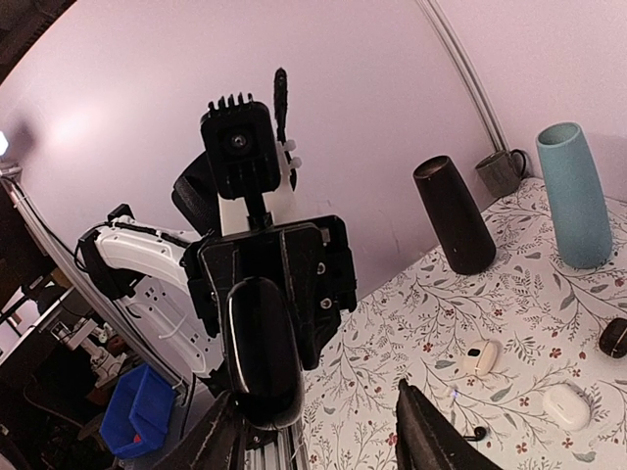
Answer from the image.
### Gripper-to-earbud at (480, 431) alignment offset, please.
right by 7.8 inches / down by 10.4 inches

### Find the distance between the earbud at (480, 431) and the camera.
12.6 inches

